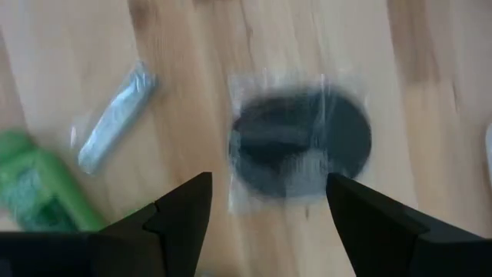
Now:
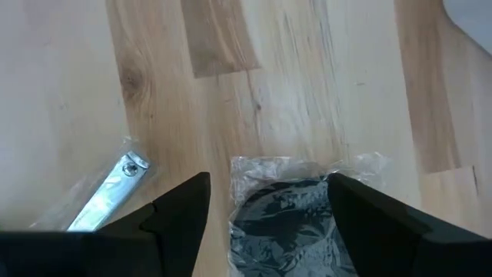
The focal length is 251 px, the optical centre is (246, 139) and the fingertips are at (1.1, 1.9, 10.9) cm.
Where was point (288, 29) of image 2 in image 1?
out of view
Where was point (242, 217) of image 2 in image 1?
[239, 123]
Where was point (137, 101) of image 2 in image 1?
[145, 26]
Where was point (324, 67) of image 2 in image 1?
out of view
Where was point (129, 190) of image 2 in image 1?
[137, 106]
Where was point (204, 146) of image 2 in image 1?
[204, 64]
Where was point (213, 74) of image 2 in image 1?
[210, 3]
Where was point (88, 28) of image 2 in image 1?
out of view
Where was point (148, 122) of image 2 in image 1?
[155, 45]
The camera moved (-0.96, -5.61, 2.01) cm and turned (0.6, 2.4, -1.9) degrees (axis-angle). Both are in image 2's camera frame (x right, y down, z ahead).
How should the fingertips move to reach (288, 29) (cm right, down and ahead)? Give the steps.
In image 1: out of view, so can't triangulate
Depth ≈ 15.8 cm
Right of the camera = (x − centre x) × depth ÷ focal length = (288 − 246) × 15.8 ÷ 251 = 2.6 cm
Down from the camera = (y − centre y) × depth ÷ focal length = (29 − 139) × 15.8 ÷ 251 = -6.9 cm
Offset = (right, down, depth) − fingertips = (2.6, -6.9, 15.8) − (1.1, 1.9, 10.9) = (1.5, -8.8, 4.9) cm
Between the fingers? no
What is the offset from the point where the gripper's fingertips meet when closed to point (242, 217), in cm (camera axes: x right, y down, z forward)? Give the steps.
In image 1: (239, 123)
Lens distortion: small
Corrected for the turn = (239, 123) rotated by (-0.6, -2.4, 1.9) degrees = (229, 125)
Parallax in y = 125 − 217 = -92 px
Pixels from centre = 125 − 139 = -14 px
Depth = (focal length × move down − pixels from centre × move ahead) ÷ parallax = (251 × (-5.61) − (-14) × 2.01) ÷ (-92) = (-1408.11 − (-28.14)) ÷ (-92) = -1379.97 ÷ (-92) = 15.0 cm
Right of the camera = (x − centre x) × depth ÷ focal length = (242 − 246) × 15.0 ÷ 251 = -0.2 cm
Down from the camera = (y − centre y) × depth ÷ focal length = (217 − 139) × 15.0 ÷ 251 = 4.7 cm
Offset = (right, down, depth) − fingertips = (-0.2, 4.7, 15.0) − (1.1, 1.9, 10.9) = (-1.3, 2.8, 4.1) cm
Between the fingers? no
